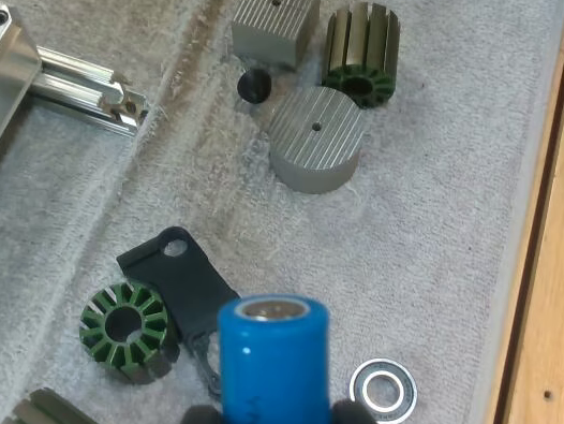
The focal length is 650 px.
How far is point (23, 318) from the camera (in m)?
0.338
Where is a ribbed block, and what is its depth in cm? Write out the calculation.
Position in the image: (278, 15)
Edges: (235, 15), (314, 27)
Size in pixels = √((314 - 235)² + (27 - 15)²) = 80 px
Actual size ≈ 4.6 cm
Distance from the camera = focal length × actual size / size in pixels = 650 × 4.6 / 80 = 37.4 cm
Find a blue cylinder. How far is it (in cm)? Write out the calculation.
Position in the image: (272, 335)
Edges: (221, 398), (328, 396)
Size in pixels = √((328 - 221)² + (398 - 396)²) = 107 px
Actual size ≈ 1.5 cm
Distance from the camera = focal length × actual size / size in pixels = 650 × 1.5 / 107 = 9.1 cm
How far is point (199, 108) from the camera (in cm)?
37.7
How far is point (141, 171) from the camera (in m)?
0.365
